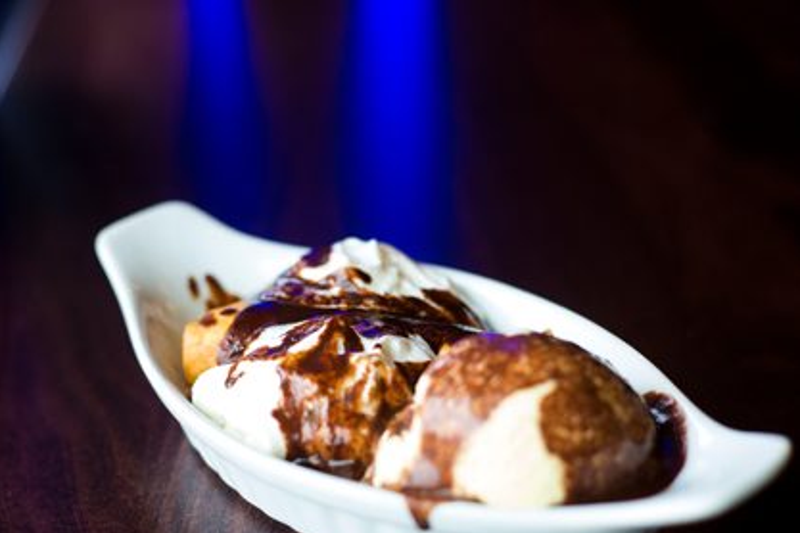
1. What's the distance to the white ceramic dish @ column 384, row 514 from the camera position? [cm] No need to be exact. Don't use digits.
forty-seven centimetres
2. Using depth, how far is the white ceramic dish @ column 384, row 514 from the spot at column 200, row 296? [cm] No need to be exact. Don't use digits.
nineteen centimetres
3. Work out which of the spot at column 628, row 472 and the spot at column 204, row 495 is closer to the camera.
the spot at column 628, row 472
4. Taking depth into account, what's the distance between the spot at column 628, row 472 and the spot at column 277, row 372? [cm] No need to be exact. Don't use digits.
twelve centimetres
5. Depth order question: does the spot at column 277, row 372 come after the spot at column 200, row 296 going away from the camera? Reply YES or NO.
NO
